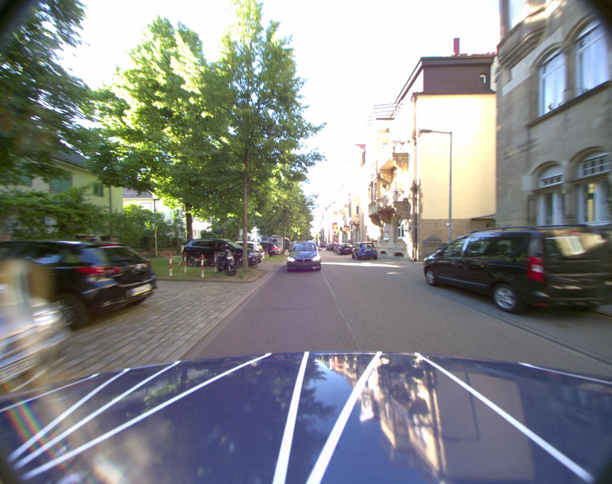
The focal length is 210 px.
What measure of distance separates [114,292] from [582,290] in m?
8.36

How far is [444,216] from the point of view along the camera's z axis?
15.1 m

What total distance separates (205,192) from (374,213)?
15505 mm

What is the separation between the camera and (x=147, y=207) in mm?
25201

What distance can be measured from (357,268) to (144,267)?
11.2 metres

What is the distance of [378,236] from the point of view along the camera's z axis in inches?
912

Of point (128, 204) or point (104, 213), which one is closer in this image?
point (104, 213)

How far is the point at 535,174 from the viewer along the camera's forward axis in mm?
7097

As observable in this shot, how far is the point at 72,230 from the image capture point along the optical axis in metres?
11.2

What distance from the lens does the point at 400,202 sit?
16.6m

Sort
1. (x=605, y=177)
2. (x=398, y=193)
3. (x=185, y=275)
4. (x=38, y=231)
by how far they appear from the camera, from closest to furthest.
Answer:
(x=605, y=177), (x=185, y=275), (x=38, y=231), (x=398, y=193)

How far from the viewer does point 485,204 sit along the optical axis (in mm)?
14980

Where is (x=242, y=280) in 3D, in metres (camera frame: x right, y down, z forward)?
(-2.60, 1.45, 8.59)

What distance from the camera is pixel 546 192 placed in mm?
6979

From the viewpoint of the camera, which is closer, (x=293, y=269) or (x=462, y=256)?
(x=462, y=256)

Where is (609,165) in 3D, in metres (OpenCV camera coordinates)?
(7.62, -1.98, 5.42)

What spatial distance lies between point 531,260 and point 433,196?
12374mm

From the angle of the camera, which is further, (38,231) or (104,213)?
(104,213)

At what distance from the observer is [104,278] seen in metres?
3.64

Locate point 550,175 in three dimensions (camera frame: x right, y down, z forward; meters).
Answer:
(7.78, -2.22, 6.88)

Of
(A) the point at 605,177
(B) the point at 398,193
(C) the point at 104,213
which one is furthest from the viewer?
(B) the point at 398,193

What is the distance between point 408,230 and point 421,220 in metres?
1.25

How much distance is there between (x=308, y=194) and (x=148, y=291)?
20.4 m
